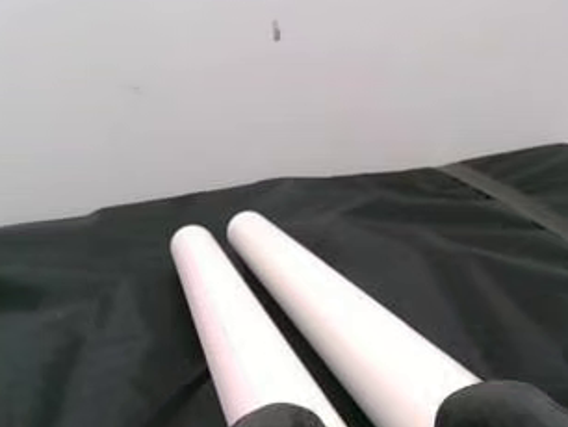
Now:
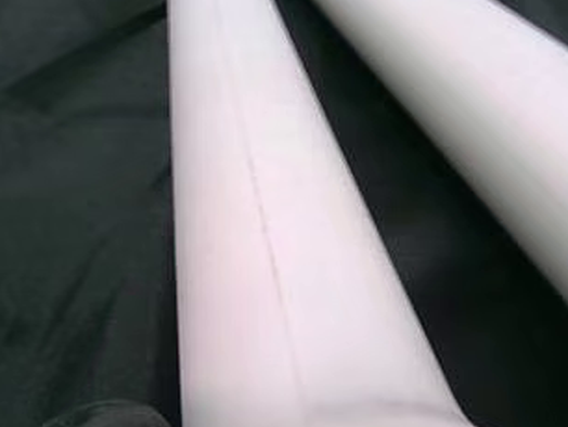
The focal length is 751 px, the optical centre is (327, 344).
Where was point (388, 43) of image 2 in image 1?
[393, 412]
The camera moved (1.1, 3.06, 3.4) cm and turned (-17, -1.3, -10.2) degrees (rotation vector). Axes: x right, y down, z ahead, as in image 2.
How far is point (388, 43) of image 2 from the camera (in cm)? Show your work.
Same point in image 1: (393, 412)
Lens distortion: small
Corrected for the turn = (393, 412) rotated by (17, 1.3, 10.2) degrees = (418, 200)
Parallax in y = 200 - 43 = 157 px
Pixels from centre = 200 - 344 = -144 px
Depth = (focal length * move down - pixels from centre * move ahead) / parallax = (751 * 3.06 - (-144) * 3.4) / 157 = (2298.06 - (-489.6)) / 157 = 2787.66 / 157 = 17.8 cm
